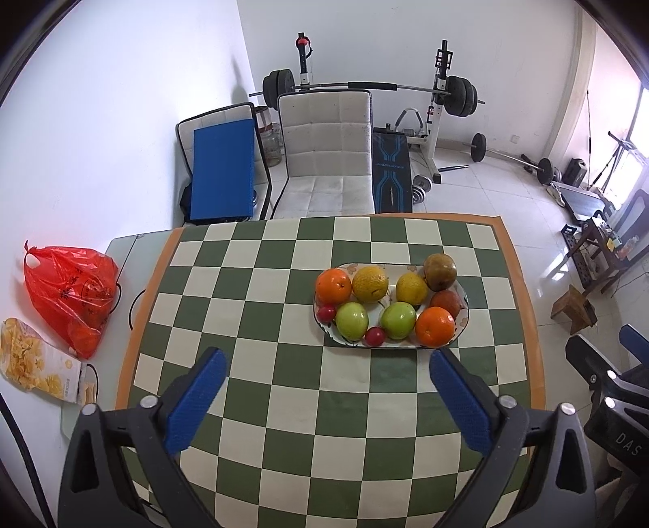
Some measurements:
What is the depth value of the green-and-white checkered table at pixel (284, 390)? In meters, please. About 0.374 m from the camera.
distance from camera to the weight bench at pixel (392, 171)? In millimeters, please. 1529 mm or so.
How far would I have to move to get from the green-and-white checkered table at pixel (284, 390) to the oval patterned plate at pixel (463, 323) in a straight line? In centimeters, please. 32.5 cm or so.
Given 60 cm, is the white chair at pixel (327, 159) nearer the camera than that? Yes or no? No
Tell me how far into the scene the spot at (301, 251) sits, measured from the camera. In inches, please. It's 20.4 in away.
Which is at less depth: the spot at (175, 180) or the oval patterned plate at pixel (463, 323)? It looks like the oval patterned plate at pixel (463, 323) is nearer.
